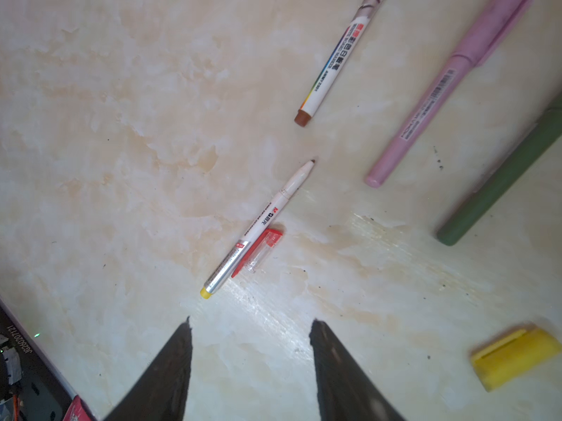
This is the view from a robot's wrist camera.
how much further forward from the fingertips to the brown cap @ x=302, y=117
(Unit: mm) 109 millimetres
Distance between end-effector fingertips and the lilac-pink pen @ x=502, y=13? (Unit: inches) 7.8 inches
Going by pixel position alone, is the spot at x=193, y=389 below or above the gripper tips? Below
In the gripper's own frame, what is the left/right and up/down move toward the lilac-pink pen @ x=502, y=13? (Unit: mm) Right by 136 millimetres / up by 114 millimetres
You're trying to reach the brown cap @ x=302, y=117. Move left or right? Right
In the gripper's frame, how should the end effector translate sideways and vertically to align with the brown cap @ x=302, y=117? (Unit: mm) Right by 38 millimetres / up by 62 millimetres
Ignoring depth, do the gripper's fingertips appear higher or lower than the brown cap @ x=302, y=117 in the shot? Lower
